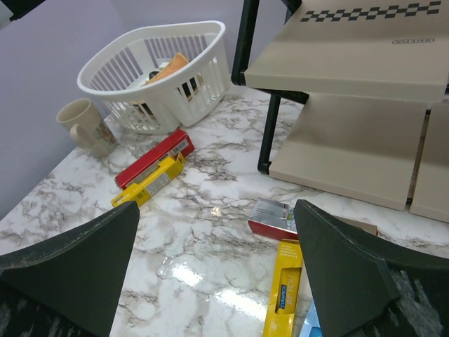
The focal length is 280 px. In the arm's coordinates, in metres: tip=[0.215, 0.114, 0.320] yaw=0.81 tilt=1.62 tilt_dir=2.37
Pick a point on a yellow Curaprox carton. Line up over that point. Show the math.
Yellow Curaprox carton: at (279, 321)
Spot straight below the gripper: (281, 328)
Error right in the image: about -0.001 m
Error up in the image: about 0.009 m
Image right, in the arm's axes = (cos(yaw), sin(yaw)) = (cos(0.81), sin(0.81)) = (0.689, 0.724)
Image up, in the arm's axes = (-sin(yaw), cos(yaw)) = (-0.724, 0.689)
Move = error right * image right + error up * image up = -0.001 * (0.689, 0.724) + 0.009 * (-0.724, 0.689) = (-0.007, 0.005) m
Target = tip + move = (0.215, 0.114) + (-0.007, 0.005) = (0.208, 0.119) m
Distance to move = sqrt((-0.007)^2 + 0.005^2) = 0.009 m
Lined up before the move (within 0.02 m)? 0.009 < 0.02, so yes
